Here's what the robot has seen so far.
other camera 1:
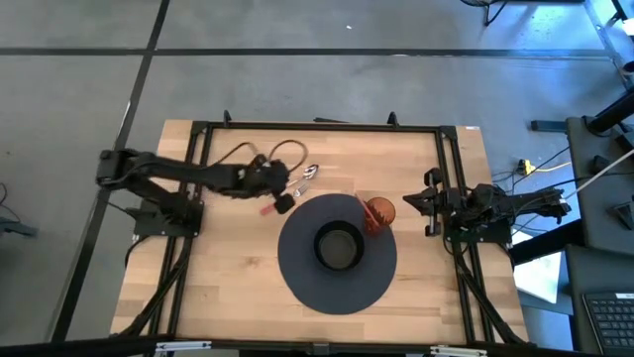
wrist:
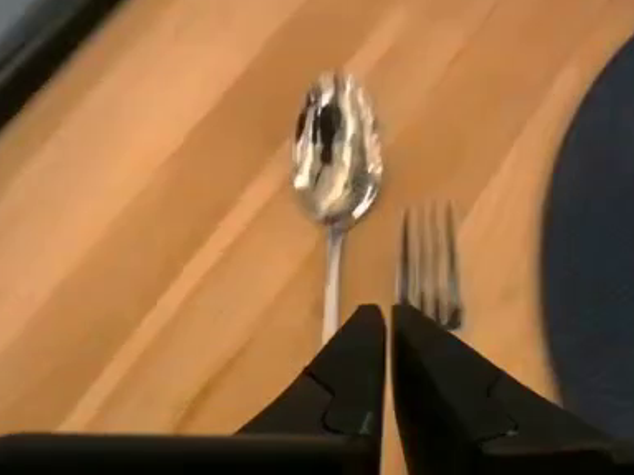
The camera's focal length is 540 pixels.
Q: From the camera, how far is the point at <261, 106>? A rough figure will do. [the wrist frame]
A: 11 in
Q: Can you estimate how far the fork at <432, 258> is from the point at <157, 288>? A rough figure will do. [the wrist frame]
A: 5 in
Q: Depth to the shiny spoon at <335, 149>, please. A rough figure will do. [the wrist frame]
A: 10 in
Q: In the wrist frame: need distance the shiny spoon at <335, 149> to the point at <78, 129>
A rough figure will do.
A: 6 in
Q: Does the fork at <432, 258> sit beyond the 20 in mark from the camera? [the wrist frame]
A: nope
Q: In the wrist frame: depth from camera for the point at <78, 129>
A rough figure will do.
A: 11 in
